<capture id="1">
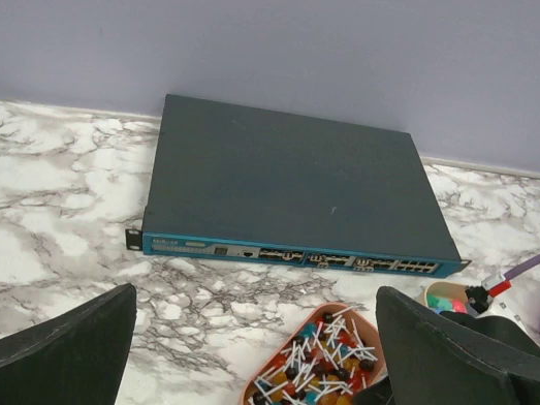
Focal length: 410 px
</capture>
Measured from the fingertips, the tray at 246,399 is 31.0cm away.
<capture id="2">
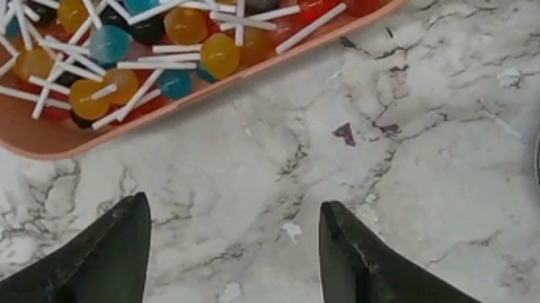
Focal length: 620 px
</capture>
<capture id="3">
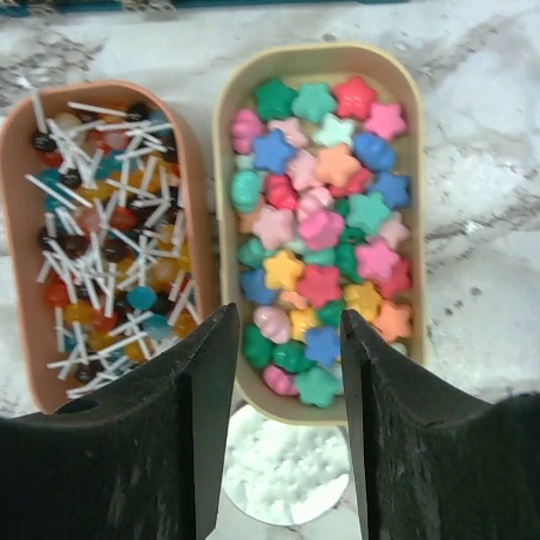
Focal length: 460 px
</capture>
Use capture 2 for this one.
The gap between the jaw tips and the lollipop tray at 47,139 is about 11.8cm.
